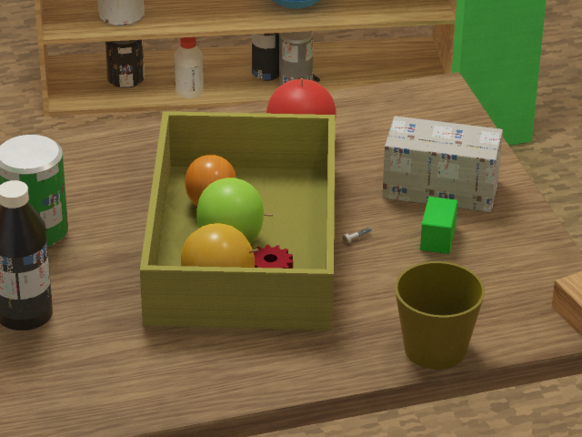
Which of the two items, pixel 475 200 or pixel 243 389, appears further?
pixel 475 200

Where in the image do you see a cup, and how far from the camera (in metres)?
(437,298), 1.969 metres

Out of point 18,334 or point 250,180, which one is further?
point 250,180

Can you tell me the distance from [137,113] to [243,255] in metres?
1.70

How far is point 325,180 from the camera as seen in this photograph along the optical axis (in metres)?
2.20

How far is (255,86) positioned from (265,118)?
153.7 centimetres

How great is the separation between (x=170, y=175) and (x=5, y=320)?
0.32 meters

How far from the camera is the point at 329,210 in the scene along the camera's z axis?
2033 mm

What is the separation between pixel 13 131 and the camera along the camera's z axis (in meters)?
3.59

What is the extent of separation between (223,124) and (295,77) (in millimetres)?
1485

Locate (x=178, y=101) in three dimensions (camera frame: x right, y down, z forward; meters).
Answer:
(-0.218, -0.227, 3.664)

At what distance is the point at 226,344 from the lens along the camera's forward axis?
1.97 m

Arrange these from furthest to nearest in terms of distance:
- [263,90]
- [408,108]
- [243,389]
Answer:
[263,90] > [408,108] > [243,389]

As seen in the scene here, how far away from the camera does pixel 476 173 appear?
2.13 metres

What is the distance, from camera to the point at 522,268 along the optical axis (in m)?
2.08

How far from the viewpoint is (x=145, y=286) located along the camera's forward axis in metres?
1.96

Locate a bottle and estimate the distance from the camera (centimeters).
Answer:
[23,261], 193.0 centimeters

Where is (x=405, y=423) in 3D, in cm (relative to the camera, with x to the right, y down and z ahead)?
(17.8, 31.9, 293.9)

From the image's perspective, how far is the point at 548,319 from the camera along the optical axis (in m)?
2.01
